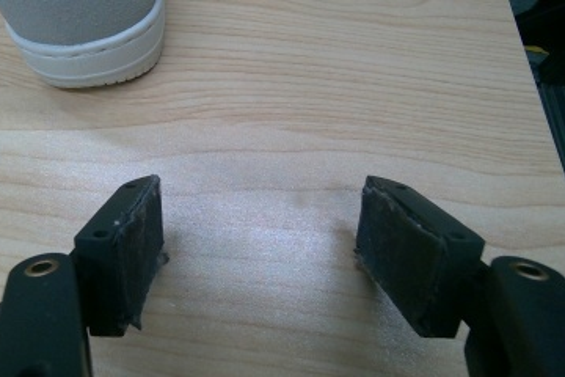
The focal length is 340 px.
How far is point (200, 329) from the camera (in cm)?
9.6
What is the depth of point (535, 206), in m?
0.115
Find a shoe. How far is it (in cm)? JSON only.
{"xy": [88, 41], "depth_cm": 11.9}
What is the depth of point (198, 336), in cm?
9.6
